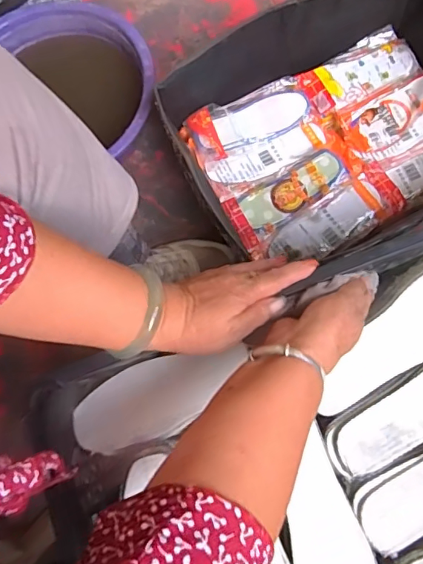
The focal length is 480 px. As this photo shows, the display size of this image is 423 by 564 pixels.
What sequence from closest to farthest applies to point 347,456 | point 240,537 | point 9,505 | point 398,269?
point 240,537 < point 9,505 < point 347,456 < point 398,269

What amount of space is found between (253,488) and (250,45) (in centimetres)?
55.4

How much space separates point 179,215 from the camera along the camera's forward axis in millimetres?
754

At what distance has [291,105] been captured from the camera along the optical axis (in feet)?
2.28

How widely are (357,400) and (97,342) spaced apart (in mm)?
258

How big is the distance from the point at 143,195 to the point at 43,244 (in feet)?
1.47

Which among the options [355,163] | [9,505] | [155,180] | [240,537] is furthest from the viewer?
[155,180]

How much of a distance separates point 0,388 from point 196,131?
0.45 metres

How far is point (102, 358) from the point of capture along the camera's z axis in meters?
0.45

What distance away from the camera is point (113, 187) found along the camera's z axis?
49.8cm

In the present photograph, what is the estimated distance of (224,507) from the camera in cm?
29.0

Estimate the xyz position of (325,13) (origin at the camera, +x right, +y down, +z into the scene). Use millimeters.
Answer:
(157, -376, 627)

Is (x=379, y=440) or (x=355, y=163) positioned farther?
(x=355, y=163)

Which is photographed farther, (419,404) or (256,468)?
(419,404)

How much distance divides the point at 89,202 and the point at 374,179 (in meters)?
0.42

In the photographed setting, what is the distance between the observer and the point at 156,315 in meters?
0.40

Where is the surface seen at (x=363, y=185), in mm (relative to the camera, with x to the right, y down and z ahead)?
(218, -139, 664)

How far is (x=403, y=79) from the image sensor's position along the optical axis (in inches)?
27.25

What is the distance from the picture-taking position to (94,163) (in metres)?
0.45

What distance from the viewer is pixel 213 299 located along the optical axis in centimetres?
40.8

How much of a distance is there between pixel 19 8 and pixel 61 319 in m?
0.63

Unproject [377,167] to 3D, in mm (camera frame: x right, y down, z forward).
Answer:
(244, -169, 680)

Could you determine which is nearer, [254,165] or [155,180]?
[254,165]
